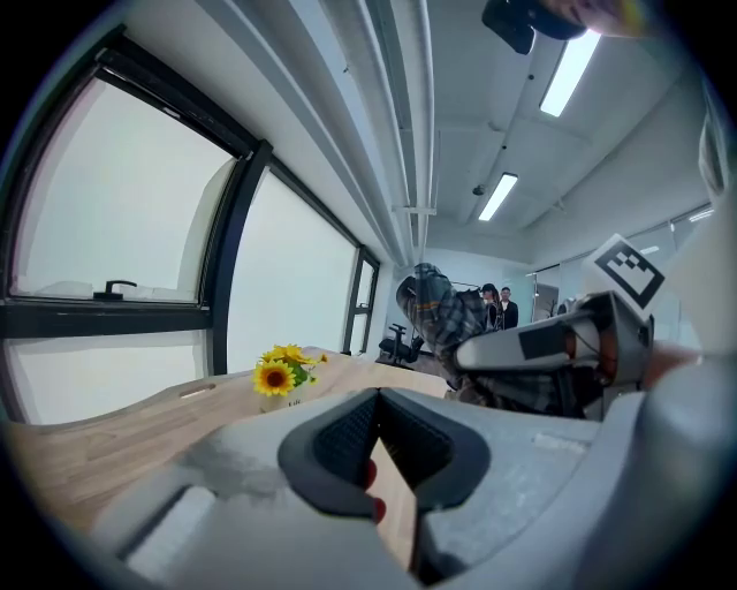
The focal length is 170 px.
Q1. Given the umbrella @ [442, 309] and the spot at pixel [386, 257], return the one farther from the camera.
A1. That's the spot at pixel [386, 257].

Q2. Let me know whether the spot at pixel [250, 293] is farther from the camera than 0.4 metres.
A2. Yep.

Q3. depth from camera for the spot at pixel [234, 299]
A3. It's roughly 0.79 metres from the lens.

